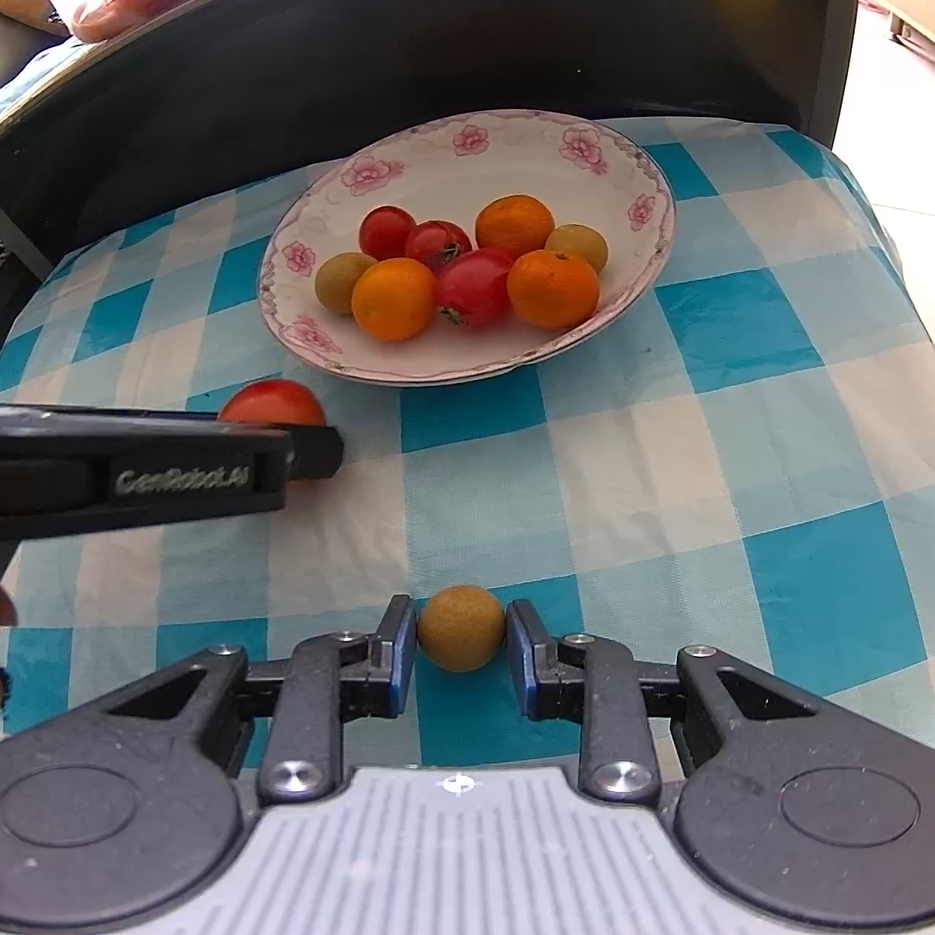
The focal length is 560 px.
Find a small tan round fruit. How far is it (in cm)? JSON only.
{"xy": [462, 621], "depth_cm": 13.4}
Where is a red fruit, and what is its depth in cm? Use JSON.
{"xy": [471, 286], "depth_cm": 19.6}
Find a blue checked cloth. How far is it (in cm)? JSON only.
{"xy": [750, 469], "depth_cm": 17.0}
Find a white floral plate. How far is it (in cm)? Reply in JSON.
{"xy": [445, 168], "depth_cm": 26.0}
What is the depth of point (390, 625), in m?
0.12
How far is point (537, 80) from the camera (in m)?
0.25
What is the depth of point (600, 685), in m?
0.08
